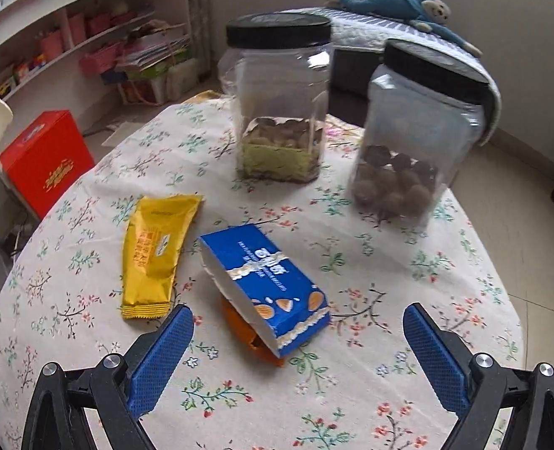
### Would you say the blue box located at (264, 283) is behind pixel (192, 248), depth-wise, from the camera's view? Reply YES or NO.
NO

### What's the depth of the yellow wrapper located at (155, 249) in this frame?
~21.6 cm

### Out of pixel (348, 409) and pixel (387, 117), which is closer in?
Pixel (348, 409)

### Depth estimate for pixel (463, 307), please.
~17.8 cm

### Tell me if pixel (419, 257) is farther away than pixel (409, 402). Reply YES or NO.
YES

### Work out how far pixel (285, 139) is from the camera's viewpoint.
~23.2 cm

